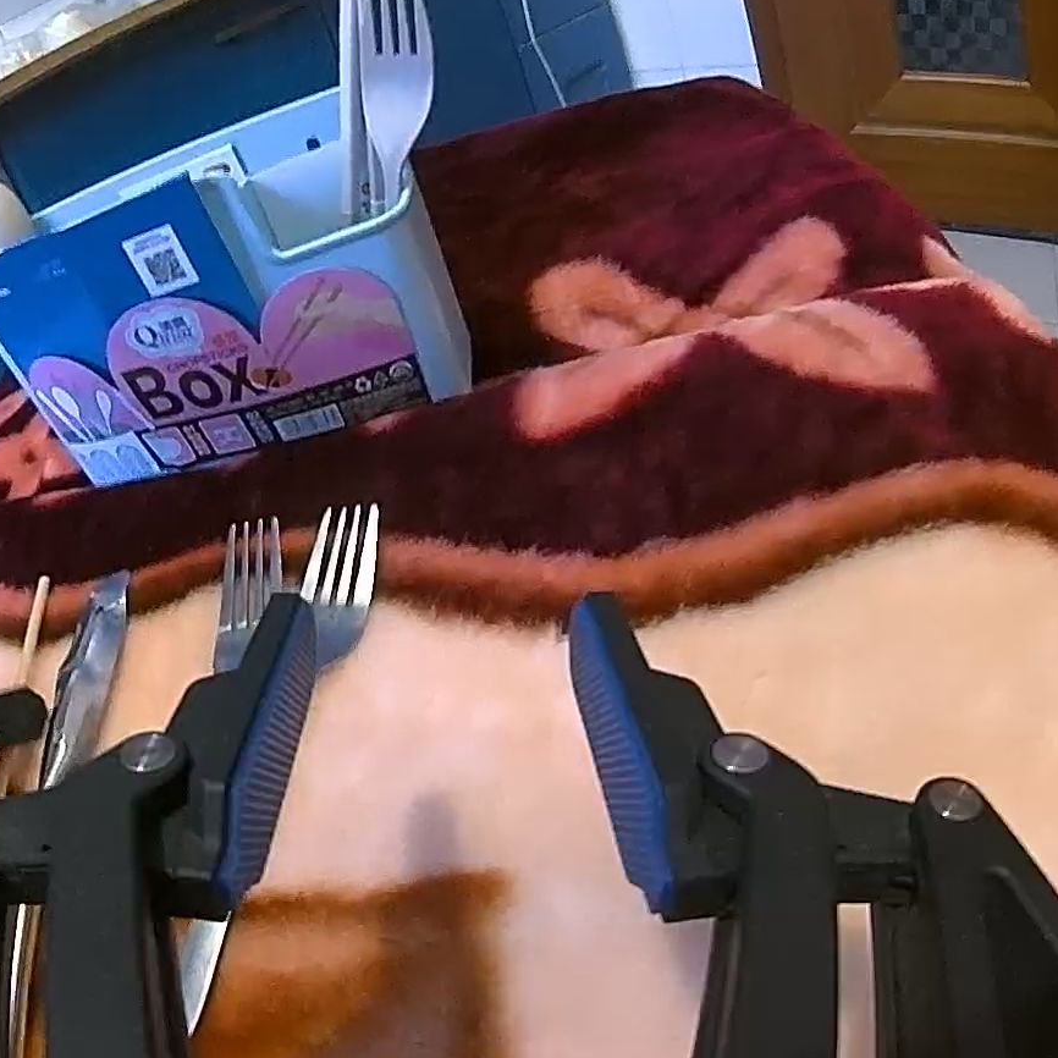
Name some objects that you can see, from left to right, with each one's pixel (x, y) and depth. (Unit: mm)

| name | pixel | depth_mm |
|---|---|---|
| metal fork | [252, 572] | 230 |
| metal fork | [339, 579] | 216 |
| blue wall cabinet | [585, 56] | 1316 |

